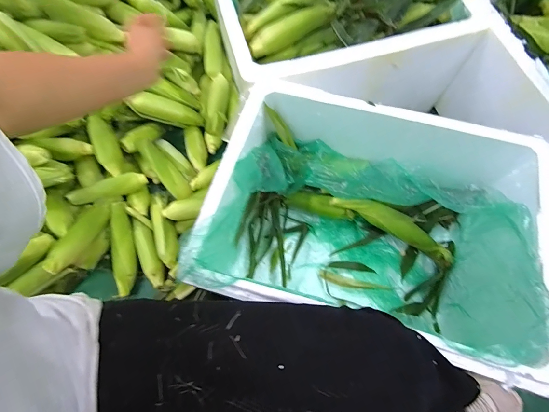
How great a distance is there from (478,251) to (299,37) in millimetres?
650

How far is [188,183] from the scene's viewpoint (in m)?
0.830

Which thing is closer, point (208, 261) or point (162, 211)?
point (208, 261)

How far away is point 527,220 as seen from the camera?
504 millimetres

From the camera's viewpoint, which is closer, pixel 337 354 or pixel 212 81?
pixel 337 354

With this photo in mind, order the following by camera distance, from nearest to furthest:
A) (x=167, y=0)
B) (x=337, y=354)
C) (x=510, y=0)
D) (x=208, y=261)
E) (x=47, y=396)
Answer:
(x=47, y=396), (x=337, y=354), (x=208, y=261), (x=510, y=0), (x=167, y=0)

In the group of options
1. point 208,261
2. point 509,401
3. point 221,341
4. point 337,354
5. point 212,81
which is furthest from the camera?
point 212,81

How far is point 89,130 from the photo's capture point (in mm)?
753

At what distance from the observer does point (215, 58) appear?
0.975 meters

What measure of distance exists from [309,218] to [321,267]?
5.22 inches

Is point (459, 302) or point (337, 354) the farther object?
point (459, 302)

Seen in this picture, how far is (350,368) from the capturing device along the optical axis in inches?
11.24

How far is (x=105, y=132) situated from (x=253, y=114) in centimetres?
46.4

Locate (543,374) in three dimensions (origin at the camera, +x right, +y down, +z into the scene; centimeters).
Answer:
(37.8, 23.7, 40.1)

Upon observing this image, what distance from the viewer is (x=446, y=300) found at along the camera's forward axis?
27.23 inches

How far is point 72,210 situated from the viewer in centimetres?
80.8

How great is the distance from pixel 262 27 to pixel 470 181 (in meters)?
0.615

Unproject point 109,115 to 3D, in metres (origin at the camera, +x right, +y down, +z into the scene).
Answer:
(-0.450, -0.247, 0.781)

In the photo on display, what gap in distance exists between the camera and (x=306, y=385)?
0.283 m

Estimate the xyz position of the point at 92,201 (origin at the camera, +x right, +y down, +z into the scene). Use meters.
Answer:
(-0.511, -0.012, 0.802)

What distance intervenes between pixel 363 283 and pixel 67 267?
2.459ft

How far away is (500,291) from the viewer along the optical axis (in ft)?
1.786

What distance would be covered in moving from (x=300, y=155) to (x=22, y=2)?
81.2cm
